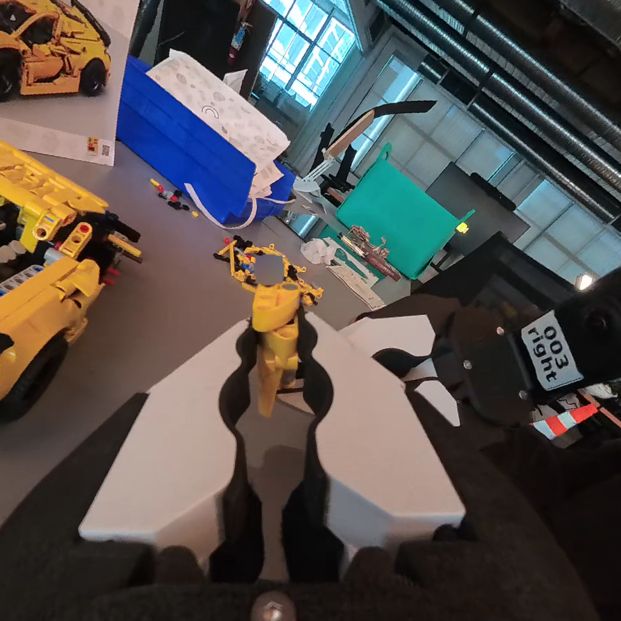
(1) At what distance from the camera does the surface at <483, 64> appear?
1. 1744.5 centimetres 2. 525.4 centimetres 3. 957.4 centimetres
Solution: 2. 525.4 centimetres
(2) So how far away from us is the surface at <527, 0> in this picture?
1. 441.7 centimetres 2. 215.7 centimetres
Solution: 1. 441.7 centimetres
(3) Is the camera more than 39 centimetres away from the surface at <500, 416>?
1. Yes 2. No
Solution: 2. No
